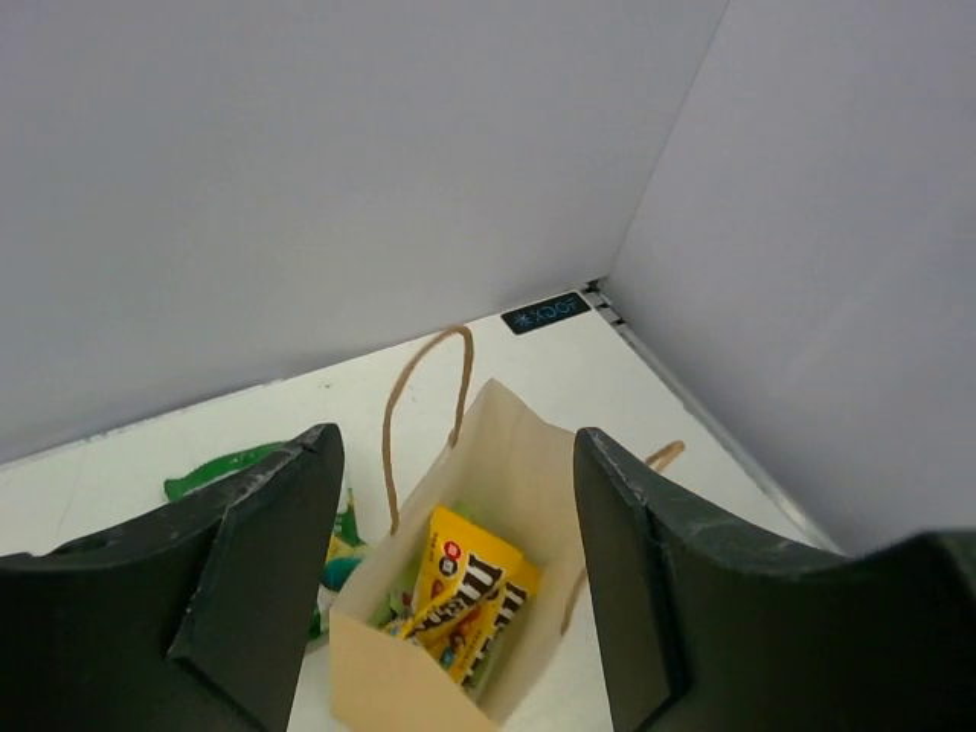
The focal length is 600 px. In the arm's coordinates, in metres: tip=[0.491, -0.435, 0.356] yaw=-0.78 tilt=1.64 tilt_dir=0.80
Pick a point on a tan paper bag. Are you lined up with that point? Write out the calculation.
Tan paper bag: at (507, 461)
Going straight down, the gripper lands: below the image
Gap right in the image ≈ 0.051 m
Gap up in the image ≈ 0.108 m
Image right, in the arm's axes = (cos(yaw), sin(yaw)) = (cos(-0.78), sin(-0.78)) = (0.711, -0.703)
Image up, in the arm's axes = (-sin(yaw), cos(yaw)) = (0.703, 0.711)
Move = gap right × image right + gap up × image up = 0.051 × (0.711, -0.703) + 0.108 × (0.703, 0.711) = (0.112, 0.041) m
Goal = tip + move = (0.491, -0.435) + (0.112, 0.041) = (0.603, -0.394) m
Length of the move = √(0.112² + 0.041²) = 0.119 m
Lined up (within 0.02 m)? 0.119 ≥ 0.02, so no
